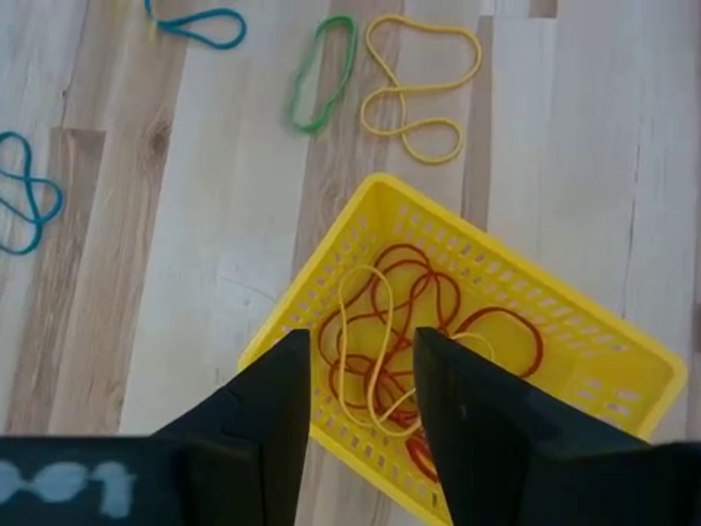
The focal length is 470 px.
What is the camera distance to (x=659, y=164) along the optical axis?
0.265m

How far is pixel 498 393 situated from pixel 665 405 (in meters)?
0.162

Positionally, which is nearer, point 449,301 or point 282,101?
point 449,301

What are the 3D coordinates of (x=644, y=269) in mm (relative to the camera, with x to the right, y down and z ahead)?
(154, 3, 256)

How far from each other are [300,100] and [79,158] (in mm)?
145

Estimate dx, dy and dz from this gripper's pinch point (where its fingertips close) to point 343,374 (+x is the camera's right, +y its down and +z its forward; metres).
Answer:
(-0.008, 0.040, 0.145)

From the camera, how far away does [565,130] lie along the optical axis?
0.271 meters

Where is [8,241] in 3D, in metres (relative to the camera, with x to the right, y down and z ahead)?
(-0.216, -0.014, 0.284)

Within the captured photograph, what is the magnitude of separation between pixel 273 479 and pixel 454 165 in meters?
0.237

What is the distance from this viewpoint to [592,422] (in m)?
0.066

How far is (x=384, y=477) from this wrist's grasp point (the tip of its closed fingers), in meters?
0.113

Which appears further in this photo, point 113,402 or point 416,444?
point 113,402

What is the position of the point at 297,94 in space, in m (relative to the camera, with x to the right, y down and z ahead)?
(-0.033, -0.102, 0.286)

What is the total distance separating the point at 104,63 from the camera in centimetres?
29.9

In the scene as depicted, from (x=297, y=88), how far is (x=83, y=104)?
5.51 inches

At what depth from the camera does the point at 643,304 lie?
0.254 m

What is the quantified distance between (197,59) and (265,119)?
0.062m

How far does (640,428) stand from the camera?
19.3 cm

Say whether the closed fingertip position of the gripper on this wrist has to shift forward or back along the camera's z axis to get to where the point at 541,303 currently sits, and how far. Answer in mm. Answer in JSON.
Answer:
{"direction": "forward", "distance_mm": 111}

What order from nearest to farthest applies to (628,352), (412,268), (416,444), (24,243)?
(628,352) < (416,444) < (412,268) < (24,243)

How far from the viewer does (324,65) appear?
0.942ft

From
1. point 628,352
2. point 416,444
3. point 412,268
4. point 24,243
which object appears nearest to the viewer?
point 628,352

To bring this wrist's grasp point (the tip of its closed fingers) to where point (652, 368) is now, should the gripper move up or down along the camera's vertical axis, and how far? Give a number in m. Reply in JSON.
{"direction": "down", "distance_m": 0.024}

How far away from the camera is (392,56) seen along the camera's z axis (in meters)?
0.285

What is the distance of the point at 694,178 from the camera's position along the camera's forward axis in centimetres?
26.2

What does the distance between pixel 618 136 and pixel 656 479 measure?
27.2 cm

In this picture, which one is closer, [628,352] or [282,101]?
[628,352]
